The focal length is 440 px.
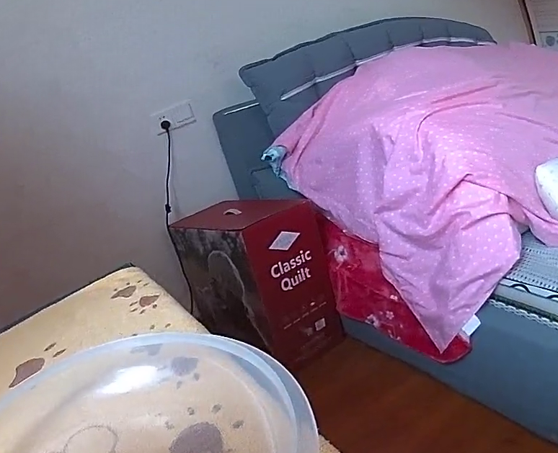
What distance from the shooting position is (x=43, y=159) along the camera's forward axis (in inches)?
56.86

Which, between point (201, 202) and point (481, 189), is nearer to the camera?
point (481, 189)

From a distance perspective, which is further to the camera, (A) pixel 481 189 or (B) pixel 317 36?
(B) pixel 317 36

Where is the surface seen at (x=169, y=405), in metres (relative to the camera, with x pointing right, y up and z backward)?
(-0.065, -0.104, -0.241)

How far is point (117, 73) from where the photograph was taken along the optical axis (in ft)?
5.12

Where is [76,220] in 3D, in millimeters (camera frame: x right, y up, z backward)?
(-728, 55, -1516)

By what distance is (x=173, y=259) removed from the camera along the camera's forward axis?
170.6 centimetres

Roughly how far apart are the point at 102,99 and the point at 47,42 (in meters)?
0.33

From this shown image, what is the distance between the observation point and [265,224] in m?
1.31

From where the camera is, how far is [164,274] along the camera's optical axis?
1691mm

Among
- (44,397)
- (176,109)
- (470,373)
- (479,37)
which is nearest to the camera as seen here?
(44,397)

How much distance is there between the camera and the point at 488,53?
1531 mm

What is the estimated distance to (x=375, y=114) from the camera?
1203 mm

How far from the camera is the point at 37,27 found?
139.2 centimetres

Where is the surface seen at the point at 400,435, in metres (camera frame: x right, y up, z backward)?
(0.320, -0.509, -1.009)

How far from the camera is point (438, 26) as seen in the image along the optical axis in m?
2.13

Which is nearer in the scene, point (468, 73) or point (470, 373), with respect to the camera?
point (470, 373)

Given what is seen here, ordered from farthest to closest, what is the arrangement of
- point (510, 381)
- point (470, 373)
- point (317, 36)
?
point (317, 36) → point (470, 373) → point (510, 381)

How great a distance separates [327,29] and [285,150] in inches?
33.38

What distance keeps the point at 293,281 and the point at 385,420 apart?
1.642 feet

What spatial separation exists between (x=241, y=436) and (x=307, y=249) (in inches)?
46.82

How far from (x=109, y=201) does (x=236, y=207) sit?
473 millimetres

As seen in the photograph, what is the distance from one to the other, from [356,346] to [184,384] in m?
1.25
